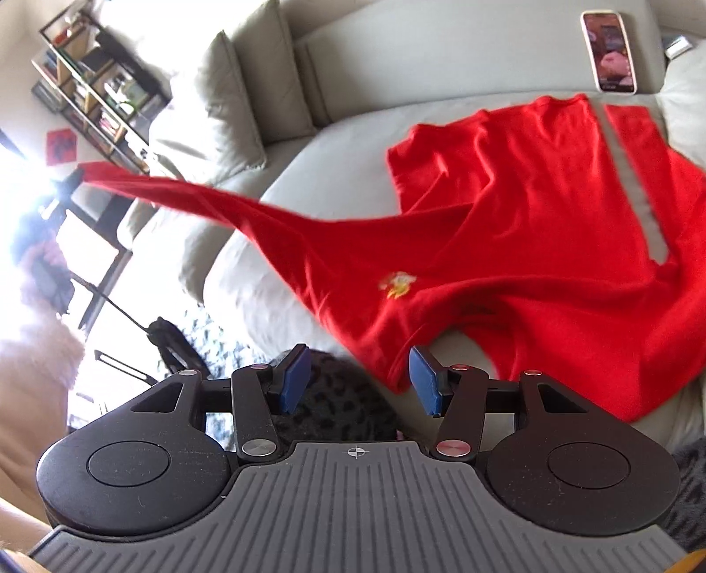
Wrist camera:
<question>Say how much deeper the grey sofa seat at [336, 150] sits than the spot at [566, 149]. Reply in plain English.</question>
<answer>Along the optical axis, the grey sofa seat at [336, 150] is offset behind the spot at [566, 149] by 12.5 inches.</answer>
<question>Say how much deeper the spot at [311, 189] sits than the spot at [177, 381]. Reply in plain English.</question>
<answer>Along the optical axis, the spot at [311, 189] is offset behind the spot at [177, 381] by 22.1 inches.</answer>
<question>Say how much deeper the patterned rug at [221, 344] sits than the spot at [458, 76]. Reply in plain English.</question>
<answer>Along the optical axis, the patterned rug at [221, 344] is offset behind the spot at [458, 76] by 21.3 inches.</answer>
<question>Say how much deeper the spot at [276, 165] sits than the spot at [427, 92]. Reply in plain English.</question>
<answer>Along the optical axis, the spot at [276, 165] is offset behind the spot at [427, 92] by 7.9 inches.</answer>
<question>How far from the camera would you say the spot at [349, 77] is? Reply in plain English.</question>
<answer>Relative to the camera, the spot at [349, 77] sits at a depth of 29.7 inches.</answer>
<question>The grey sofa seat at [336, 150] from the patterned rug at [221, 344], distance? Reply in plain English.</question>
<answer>Measured point to point, the grey sofa seat at [336, 150] and the patterned rug at [221, 344] are 32.4 inches apart.</answer>
